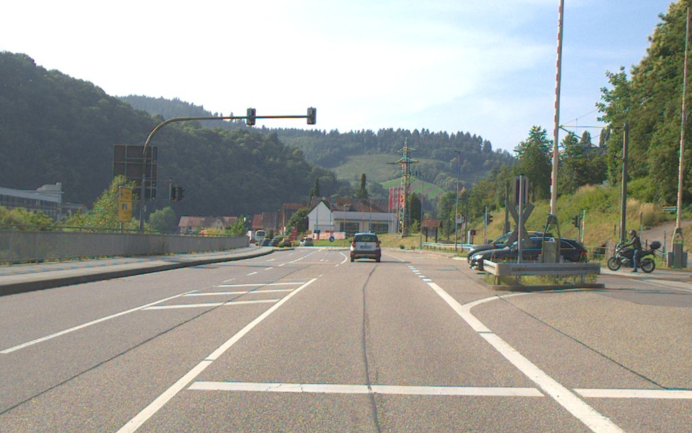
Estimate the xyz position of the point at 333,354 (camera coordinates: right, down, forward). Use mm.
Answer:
(-158, 1622, 12342)

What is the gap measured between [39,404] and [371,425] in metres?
2.89

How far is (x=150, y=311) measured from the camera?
18.2 m

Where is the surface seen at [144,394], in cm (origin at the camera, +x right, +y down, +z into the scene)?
(-182, 153, 907)

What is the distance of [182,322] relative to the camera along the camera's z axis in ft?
53.3

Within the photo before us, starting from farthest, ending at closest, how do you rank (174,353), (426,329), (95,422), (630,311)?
1. (630,311)
2. (426,329)
3. (174,353)
4. (95,422)

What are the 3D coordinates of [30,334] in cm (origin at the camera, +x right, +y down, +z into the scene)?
(-441, 157, 1406)

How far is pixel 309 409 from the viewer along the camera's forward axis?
8.61 metres

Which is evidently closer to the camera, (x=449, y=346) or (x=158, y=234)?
(x=449, y=346)

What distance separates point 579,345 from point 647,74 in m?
68.8

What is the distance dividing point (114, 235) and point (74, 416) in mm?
35772

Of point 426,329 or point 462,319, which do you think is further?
point 462,319

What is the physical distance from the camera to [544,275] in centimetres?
2908

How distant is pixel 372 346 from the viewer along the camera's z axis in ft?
43.3

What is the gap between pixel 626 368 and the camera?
11.3 metres

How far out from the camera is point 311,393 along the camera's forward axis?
9274mm

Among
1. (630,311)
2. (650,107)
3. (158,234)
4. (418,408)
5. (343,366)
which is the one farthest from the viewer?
(650,107)

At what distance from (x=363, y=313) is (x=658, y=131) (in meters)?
53.3

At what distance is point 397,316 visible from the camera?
17.8m

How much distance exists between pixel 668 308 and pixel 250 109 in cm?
3149

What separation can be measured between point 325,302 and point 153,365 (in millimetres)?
10295

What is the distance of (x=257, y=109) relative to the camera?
49.2 meters

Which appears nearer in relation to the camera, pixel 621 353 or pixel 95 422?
pixel 95 422
